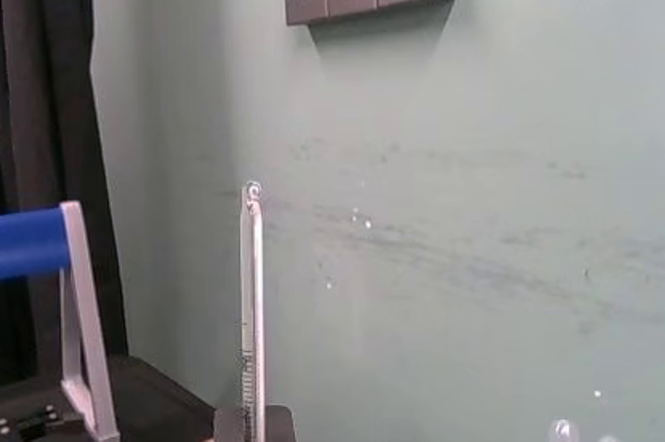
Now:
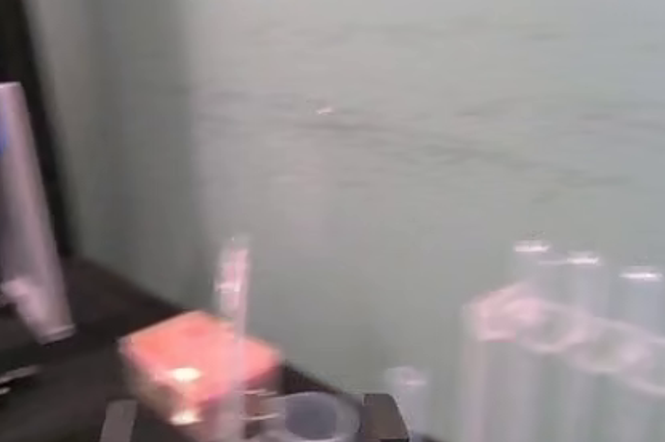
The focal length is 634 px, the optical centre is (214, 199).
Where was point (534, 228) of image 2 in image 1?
[578, 358]
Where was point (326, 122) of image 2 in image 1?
[370, 237]
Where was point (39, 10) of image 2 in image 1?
[98, 110]
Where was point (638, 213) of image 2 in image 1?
out of view
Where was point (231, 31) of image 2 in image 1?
[280, 145]
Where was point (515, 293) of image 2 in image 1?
out of view
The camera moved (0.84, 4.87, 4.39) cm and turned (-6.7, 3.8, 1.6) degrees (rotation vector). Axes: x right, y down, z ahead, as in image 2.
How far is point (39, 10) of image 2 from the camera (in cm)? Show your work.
Match in image 1: (98, 110)
Lens distortion: small
Without the rotation = (98, 110) rotated by (6.7, -3.8, -1.6) degrees = (47, 35)
Parallax in y = 35 - 10 = 25 px
Pixels from centre = 35 - 199 = -164 px
Depth = (focal length * move down - pixels from centre * move ahead) / parallax = (634 * 4.87 - (-164) * 4.39) / 25 = (3087.58 - (-719.96)) / 25 = 3807.54 / 25 = 152.3 cm
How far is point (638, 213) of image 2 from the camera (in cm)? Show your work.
Match in image 1: out of view, so can't triangulate
Estimated depth: about 58.5 cm
